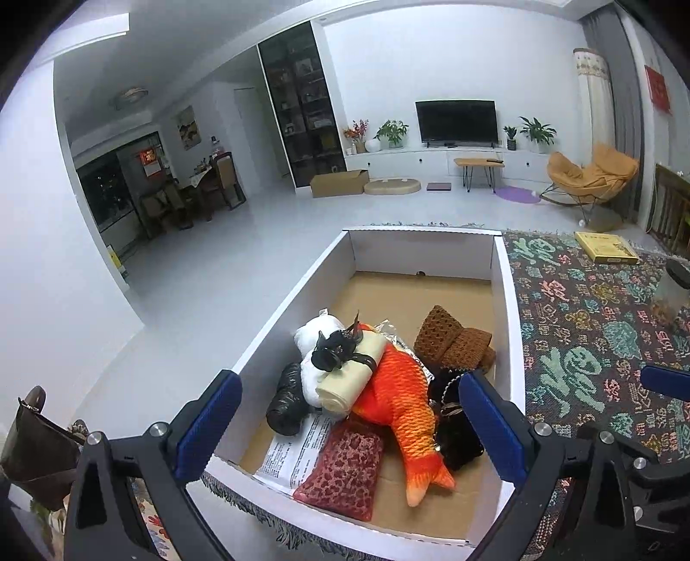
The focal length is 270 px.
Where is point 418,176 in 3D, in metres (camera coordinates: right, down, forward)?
(0.769, -1.317, 2.633)

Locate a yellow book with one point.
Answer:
(606, 248)

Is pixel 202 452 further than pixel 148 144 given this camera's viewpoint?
No

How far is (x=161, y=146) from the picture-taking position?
11.369 ft

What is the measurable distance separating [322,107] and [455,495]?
3.374m

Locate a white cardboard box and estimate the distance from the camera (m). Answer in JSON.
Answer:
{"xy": [505, 302], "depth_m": 0.293}

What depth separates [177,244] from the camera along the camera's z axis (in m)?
2.991

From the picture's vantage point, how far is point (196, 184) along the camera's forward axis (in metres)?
3.156

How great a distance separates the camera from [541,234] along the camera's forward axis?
56.0 cm

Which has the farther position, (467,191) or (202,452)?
(467,191)

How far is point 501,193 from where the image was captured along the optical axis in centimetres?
209.5

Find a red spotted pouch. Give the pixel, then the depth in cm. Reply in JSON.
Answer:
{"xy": [345, 471], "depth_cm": 21.9}

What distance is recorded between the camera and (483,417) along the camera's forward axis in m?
0.082

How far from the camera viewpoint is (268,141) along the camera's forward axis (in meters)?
3.928

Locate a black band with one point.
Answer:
[365, 360]

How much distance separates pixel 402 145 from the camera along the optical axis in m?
2.607

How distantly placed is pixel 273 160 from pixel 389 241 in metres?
4.487

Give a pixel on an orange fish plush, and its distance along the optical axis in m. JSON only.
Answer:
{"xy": [401, 401], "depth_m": 0.251}

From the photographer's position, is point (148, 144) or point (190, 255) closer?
point (190, 255)

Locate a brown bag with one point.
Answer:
(35, 445)

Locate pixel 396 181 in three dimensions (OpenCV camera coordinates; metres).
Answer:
(0.524, -1.260, 2.667)

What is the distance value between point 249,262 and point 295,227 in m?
0.593

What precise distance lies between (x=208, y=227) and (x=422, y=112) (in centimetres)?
305.0
